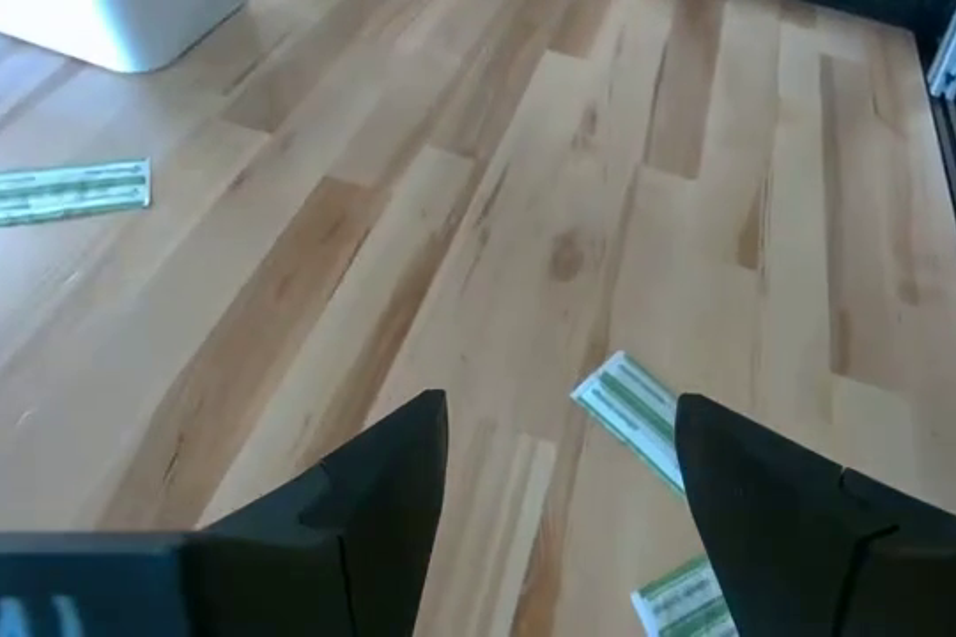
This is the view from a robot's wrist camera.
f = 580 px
If the green-and-white bandage strip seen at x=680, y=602 and the green-and-white strip packet seen at x=11, y=197 traded places in a tray, with the green-and-white bandage strip moving to where the green-and-white strip packet seen at x=11, y=197 is, which way in the image would the green-and-white bandage strip move, left or right?
[1] right
[2] left
Answer: [2]
If this image were a map with north pointing up, which of the green-and-white strip packet seen at x=11, y=197 or the green-and-white bandage strip would lie further north?
[1] the green-and-white bandage strip
[2] the green-and-white strip packet
Answer: [2]
If you crop this photo a little at a time from the bottom edge, which of the green-and-white strip packet seen at x=11, y=197 or the green-and-white bandage strip gets cut off first?
[1] the green-and-white bandage strip
[2] the green-and-white strip packet
Answer: [1]
Is the right half of the image free of the green-and-white strip packet seen at x=11, y=197?
[1] no
[2] yes
Answer: [2]
The green-and-white bandage strip would vanish from the frame earliest under a pan in which direction, right or left?
[1] right
[2] left
Answer: [2]
